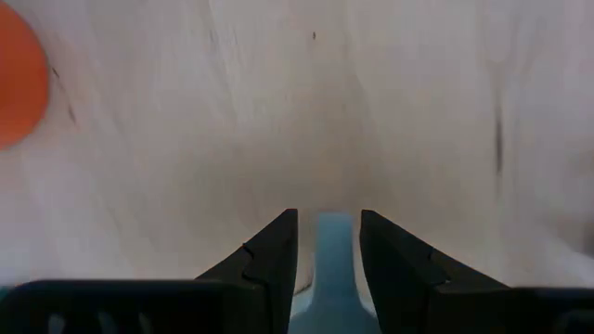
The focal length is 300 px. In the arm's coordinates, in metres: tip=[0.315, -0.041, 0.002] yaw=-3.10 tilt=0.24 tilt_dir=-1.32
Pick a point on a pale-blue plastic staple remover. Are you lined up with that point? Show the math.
Pale-blue plastic staple remover: pixel (331, 264)
Spot straight below the gripper: (326, 213)
Error right in the image ~ 0.002 m
Error up in the image ~ -0.021 m
Image right, in the arm's axes = (cos(yaw), sin(yaw)) = (cos(-3.10), sin(-3.10)) = (-0.999, -0.042)
Image up, in the arm's axes = (-sin(yaw), cos(yaw)) = (0.042, -0.999)
Move = error right * image right + error up * image up = 0.002 * (-0.999, -0.042) + (-0.021) * (0.042, -0.999) = (-0.003, 0.021) m
Target = tip + move = (0.315, -0.041) + (-0.003, 0.021) = (0.312, -0.020) m
Length of the move = sqrt((-0.003)**2 + 0.021**2) = 0.021 m
Lined up (within 0.02 m)? 0.021 >= 0.02, so no
